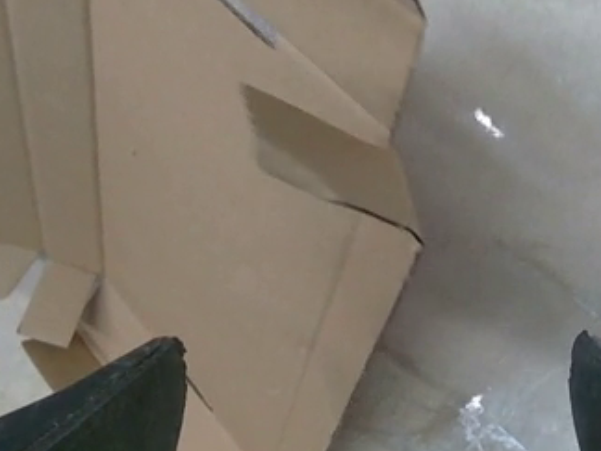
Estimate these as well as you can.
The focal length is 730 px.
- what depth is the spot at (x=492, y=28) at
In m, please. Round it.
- about 0.27 m
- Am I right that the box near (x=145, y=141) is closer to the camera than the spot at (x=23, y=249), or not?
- yes
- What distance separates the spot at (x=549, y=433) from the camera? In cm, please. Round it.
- about 24 cm
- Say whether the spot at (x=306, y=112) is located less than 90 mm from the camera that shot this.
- no
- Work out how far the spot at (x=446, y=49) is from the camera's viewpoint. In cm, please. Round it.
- about 28 cm
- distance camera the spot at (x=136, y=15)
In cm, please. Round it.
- about 23 cm
